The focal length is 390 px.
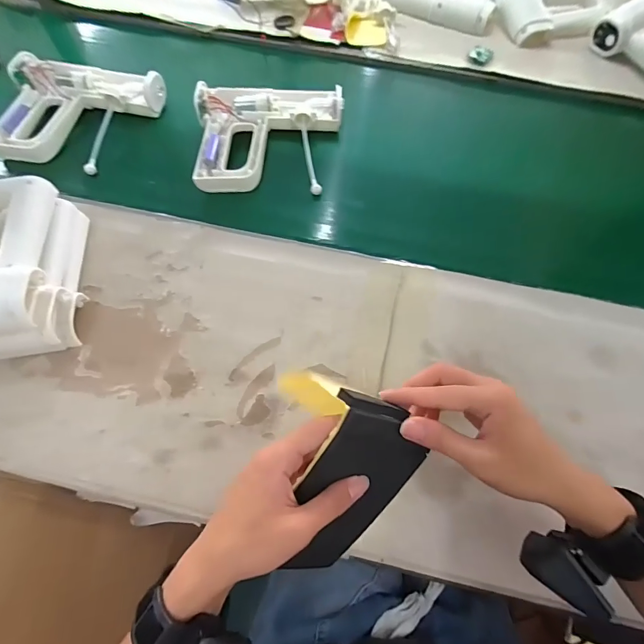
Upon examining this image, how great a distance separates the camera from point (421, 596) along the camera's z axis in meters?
0.42

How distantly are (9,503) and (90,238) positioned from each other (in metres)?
0.32

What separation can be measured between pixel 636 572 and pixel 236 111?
2.309ft

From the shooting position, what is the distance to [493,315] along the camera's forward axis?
0.45 metres

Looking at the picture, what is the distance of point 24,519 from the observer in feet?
1.36

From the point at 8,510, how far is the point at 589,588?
21.28 inches

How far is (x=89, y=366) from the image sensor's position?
455 mm

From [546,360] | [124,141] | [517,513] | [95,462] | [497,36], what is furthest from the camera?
[497,36]

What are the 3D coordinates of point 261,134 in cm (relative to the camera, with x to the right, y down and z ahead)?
(-8.6, -26.9, 59.2)

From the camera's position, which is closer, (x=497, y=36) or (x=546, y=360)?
(x=546, y=360)

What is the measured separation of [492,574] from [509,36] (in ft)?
2.75

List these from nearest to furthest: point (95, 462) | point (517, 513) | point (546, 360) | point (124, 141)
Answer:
point (517, 513), point (95, 462), point (546, 360), point (124, 141)

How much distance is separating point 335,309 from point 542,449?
0.27 m

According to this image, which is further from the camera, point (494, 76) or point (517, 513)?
point (494, 76)

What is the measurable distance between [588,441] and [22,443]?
603 mm

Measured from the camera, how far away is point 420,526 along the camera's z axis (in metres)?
0.37

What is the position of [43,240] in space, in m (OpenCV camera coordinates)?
(-0.310, -0.088, 0.455)

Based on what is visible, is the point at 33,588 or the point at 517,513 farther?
the point at 33,588

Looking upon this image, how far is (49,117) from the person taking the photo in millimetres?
624

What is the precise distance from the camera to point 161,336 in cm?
46.6

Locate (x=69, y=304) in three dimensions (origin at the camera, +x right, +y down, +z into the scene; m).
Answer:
(-0.284, -0.018, 0.455)

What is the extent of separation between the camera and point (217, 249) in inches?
20.05

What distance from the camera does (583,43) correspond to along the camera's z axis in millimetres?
710
